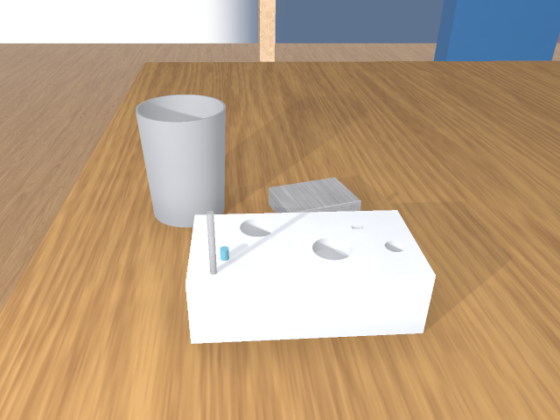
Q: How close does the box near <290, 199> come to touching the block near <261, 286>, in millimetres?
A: roughly 57 millimeters
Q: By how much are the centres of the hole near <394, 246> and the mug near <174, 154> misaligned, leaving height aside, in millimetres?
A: roughly 238 millimeters
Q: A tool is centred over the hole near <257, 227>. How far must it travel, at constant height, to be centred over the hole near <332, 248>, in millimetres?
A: roughly 65 millimeters
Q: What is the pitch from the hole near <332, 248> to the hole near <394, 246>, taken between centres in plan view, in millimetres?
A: roughly 49 millimeters
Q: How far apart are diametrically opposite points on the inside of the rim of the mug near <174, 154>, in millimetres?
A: roughly 82 millimeters
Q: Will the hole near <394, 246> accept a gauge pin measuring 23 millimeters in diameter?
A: no
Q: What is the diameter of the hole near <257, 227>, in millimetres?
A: roughly 29 millimeters
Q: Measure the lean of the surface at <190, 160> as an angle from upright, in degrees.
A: roughly 3°
